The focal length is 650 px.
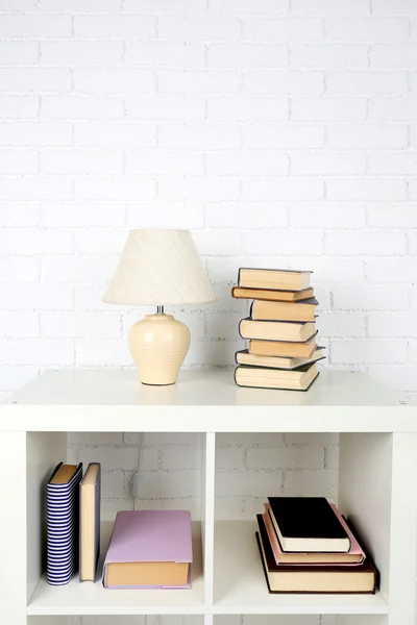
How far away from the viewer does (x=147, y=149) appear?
1.84 m

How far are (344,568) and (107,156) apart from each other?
4.08ft

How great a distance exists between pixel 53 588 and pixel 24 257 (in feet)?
2.91

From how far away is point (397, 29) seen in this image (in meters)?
1.85

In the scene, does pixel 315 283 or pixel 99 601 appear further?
pixel 315 283

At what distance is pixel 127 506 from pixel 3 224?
0.90 meters

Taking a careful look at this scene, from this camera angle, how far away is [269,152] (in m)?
1.85

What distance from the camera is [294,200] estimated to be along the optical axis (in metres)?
1.86

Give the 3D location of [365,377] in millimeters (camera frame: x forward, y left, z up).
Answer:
(1756, -426, -177)

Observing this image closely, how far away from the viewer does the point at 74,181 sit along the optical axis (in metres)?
1.84

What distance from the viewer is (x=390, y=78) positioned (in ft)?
6.07

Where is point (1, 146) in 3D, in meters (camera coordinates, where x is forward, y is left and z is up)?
(1.83, 0.59, 0.47)

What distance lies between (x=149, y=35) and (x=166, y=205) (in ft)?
1.57

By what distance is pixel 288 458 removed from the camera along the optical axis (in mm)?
1915

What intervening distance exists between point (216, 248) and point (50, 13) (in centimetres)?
81

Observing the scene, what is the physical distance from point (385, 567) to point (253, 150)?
1.14 m

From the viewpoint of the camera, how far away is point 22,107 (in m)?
1.83

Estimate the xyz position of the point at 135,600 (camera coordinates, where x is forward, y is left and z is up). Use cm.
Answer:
(143, 16, -64)

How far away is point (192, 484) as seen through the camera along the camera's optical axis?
75.1 inches

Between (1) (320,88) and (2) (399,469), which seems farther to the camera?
(1) (320,88)

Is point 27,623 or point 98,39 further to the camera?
point 98,39
